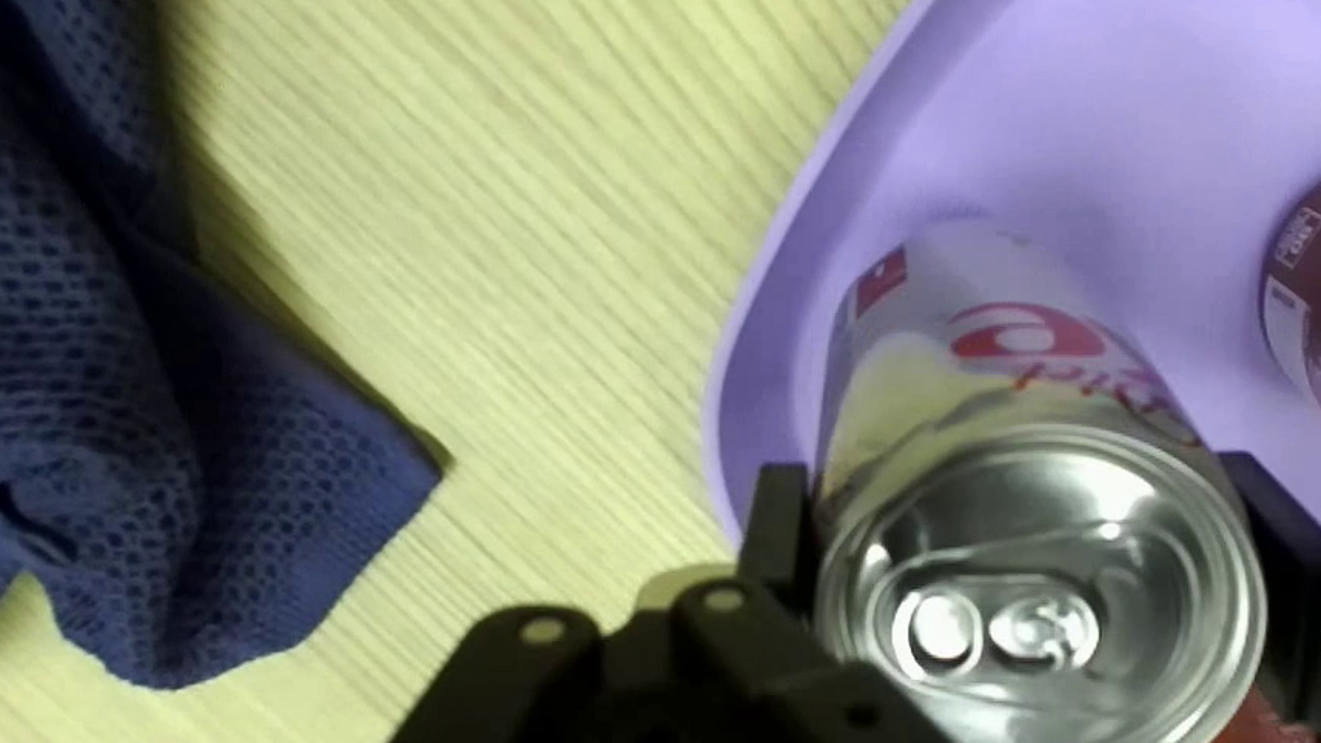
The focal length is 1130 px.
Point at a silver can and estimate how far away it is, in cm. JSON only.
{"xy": [1042, 586], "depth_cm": 13.8}
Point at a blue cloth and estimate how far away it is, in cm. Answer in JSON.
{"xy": [70, 429], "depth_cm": 22.6}
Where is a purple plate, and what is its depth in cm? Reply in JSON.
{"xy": [1207, 23], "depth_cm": 22.2}
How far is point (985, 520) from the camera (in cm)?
13.8
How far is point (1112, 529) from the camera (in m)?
0.137
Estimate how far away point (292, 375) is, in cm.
26.1
